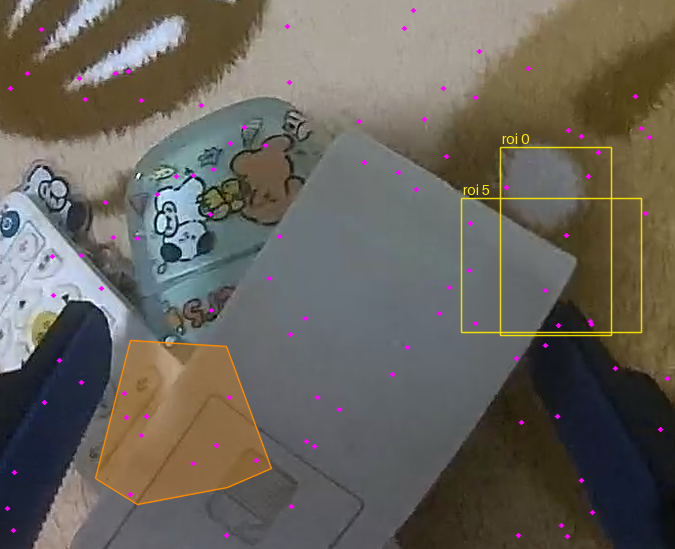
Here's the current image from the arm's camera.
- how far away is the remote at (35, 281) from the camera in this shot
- 15.5 centimetres
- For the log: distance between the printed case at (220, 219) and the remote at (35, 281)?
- 6.2 centimetres
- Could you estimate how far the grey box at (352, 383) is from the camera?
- 10.6 centimetres
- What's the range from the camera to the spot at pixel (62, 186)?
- 17.3 centimetres
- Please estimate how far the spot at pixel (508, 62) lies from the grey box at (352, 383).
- 9.2 centimetres
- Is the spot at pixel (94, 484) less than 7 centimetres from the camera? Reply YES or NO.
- NO
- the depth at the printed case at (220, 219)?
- 13.2 centimetres
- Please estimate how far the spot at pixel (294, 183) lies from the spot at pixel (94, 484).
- 8.8 centimetres
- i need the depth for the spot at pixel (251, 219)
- 13.0 centimetres
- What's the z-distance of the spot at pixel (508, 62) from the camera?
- 14.9 centimetres
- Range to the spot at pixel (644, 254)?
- 13.1 centimetres
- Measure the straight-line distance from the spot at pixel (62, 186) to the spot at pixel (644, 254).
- 15.8 centimetres
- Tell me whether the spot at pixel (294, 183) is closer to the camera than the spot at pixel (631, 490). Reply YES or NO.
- NO
